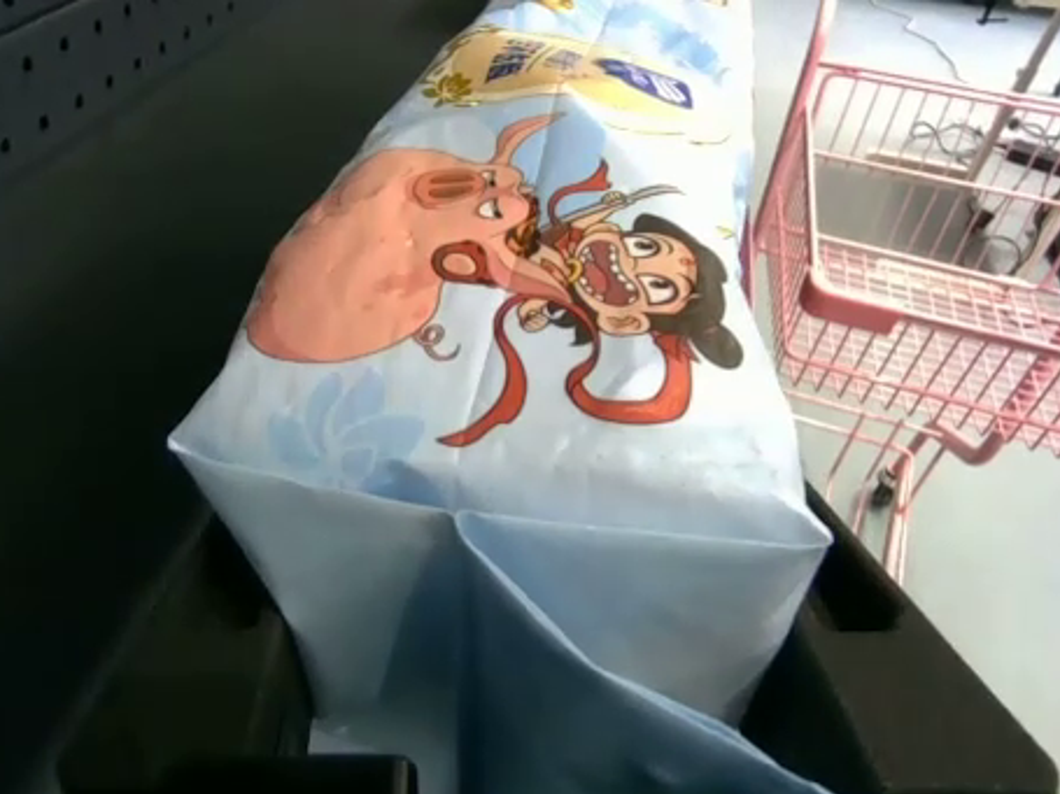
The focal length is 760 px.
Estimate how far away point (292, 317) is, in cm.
8.9
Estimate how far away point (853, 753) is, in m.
0.067
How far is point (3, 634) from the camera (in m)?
0.188
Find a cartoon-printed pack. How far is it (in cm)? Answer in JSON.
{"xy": [485, 443], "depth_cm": 7.5}
